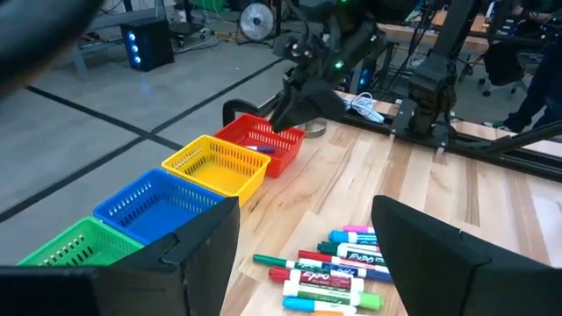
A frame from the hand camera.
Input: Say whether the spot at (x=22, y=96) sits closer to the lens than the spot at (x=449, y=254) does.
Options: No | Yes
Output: No
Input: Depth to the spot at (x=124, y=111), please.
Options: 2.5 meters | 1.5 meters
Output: 2.5 meters
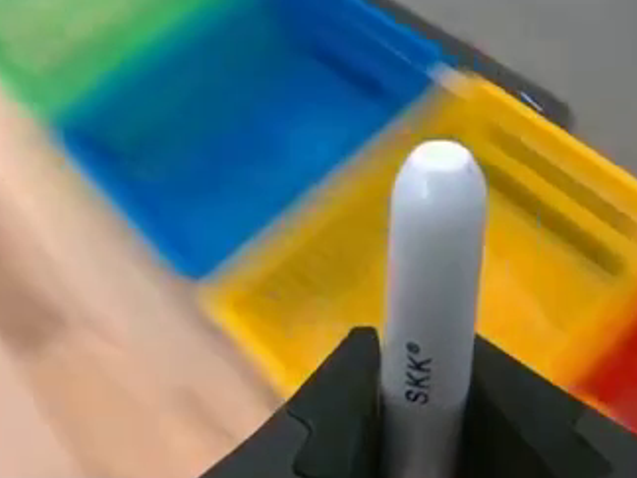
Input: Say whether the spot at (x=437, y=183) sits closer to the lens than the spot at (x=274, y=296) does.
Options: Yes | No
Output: Yes
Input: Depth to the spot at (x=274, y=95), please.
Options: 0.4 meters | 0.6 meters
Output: 0.4 meters
